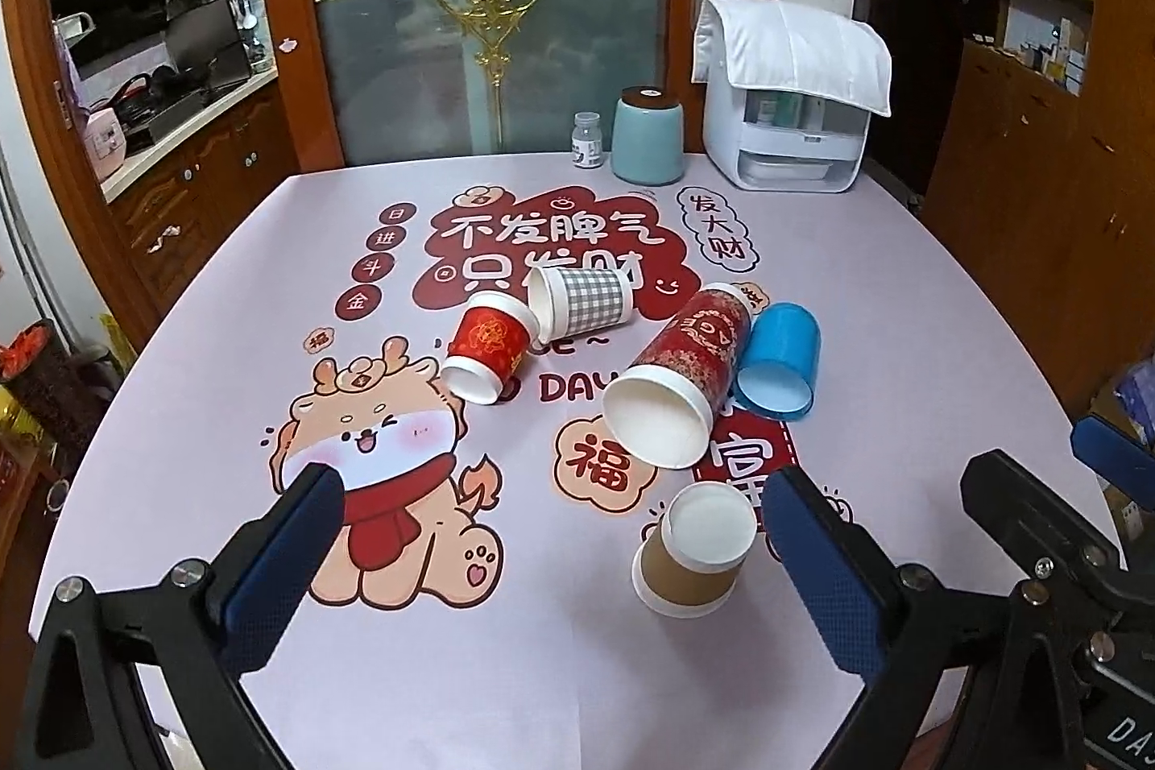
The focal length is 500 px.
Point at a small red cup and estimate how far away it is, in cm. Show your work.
Position in the image: (498, 329)
Edge pixels: (467, 400), (511, 295)
Apparent size = √((511 - 467)² + (400 - 295)²) = 114 px
Real size ≈ 9.8 cm
Distance = focal length × real size / apparent size = 500 × 9.8 / 114 = 43.0 cm
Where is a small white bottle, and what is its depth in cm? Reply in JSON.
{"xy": [588, 137], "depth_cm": 74.6}
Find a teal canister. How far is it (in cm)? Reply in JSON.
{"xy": [646, 122], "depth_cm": 66.2}
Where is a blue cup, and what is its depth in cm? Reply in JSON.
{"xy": [780, 362], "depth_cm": 36.9}
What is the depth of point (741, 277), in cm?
55.4
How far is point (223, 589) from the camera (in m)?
0.062
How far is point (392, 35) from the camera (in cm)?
72.2
